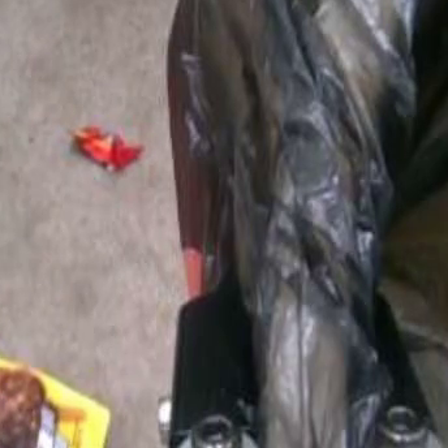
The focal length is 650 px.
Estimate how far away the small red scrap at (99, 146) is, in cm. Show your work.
True size ~ 6.8 cm
Edges: (73, 136), (135, 160)
Apparent size = sqrt((135 - 73)**2 + (160 - 136)**2) = 66 px
Distance = focal length * true size / apparent size = 650 * 6.8 / 66 = 67.0 cm
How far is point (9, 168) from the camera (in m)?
0.636
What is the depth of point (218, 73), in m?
0.143
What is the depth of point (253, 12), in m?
0.136
